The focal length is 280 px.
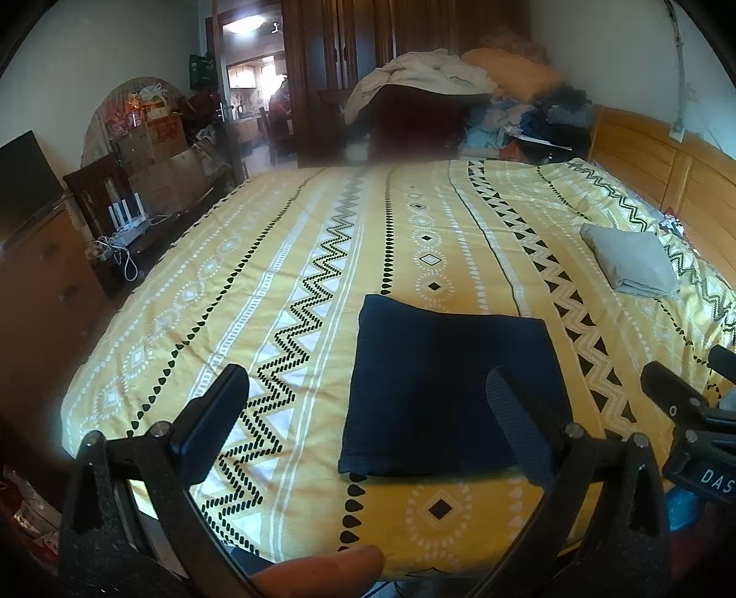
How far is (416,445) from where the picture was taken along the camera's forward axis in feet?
0.894

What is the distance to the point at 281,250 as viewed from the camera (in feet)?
2.197

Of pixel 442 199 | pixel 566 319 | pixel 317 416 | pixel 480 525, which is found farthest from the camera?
pixel 442 199

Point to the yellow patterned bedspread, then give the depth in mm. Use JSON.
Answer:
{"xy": [285, 285], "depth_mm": 557}

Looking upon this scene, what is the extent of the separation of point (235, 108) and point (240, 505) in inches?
106.98

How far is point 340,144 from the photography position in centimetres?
183.5

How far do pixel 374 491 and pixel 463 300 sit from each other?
0.377 metres

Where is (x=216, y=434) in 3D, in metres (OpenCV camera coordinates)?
(-0.049, 0.046, 0.077)

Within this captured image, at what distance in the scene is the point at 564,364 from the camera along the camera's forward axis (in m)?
0.381

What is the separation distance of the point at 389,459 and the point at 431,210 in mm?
748

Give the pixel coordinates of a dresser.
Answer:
(42,285)

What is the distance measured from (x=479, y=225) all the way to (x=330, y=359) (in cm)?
60.8

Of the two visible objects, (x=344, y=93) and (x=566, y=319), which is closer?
(x=566, y=319)

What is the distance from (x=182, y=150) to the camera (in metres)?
1.433

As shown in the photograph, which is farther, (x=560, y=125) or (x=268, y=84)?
(x=268, y=84)

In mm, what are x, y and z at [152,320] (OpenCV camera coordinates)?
(-441, 50, 468)

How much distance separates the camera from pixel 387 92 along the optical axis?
4.513 ft

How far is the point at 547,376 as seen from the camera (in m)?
0.329

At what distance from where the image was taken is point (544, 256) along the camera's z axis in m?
0.636
